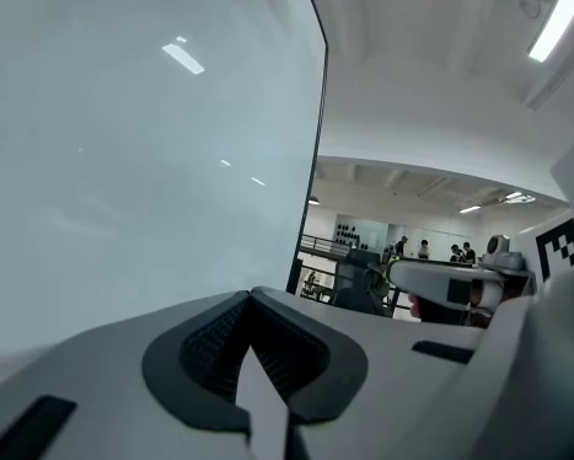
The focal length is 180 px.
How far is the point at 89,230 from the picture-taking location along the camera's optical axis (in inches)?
2.25

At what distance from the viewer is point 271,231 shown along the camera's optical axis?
24.9 centimetres

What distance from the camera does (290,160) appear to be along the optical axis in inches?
10.23

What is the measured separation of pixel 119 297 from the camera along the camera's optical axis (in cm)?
7.8

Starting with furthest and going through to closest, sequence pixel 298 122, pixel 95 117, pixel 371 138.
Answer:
pixel 371 138
pixel 298 122
pixel 95 117

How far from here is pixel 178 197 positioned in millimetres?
102

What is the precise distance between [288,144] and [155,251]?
0.695 feet

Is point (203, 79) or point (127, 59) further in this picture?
point (203, 79)

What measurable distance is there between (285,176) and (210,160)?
0.148 meters

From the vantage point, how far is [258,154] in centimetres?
17.6

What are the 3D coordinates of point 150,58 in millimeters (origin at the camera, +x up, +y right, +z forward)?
(87, -68, 54)

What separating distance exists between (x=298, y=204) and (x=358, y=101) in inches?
106.03

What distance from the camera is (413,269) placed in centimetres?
15.6

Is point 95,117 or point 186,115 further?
point 186,115

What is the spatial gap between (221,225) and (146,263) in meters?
0.069

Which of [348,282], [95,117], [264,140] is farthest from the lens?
[348,282]

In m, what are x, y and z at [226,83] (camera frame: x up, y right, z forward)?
(0.111, -0.043, 0.109)

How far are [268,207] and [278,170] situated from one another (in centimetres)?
5.0

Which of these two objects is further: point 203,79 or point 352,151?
point 352,151

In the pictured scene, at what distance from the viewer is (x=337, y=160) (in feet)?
8.419

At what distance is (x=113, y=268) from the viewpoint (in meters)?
0.073

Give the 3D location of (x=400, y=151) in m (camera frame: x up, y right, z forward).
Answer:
(0.998, 1.574, 2.245)

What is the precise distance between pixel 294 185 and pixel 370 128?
2.621 m
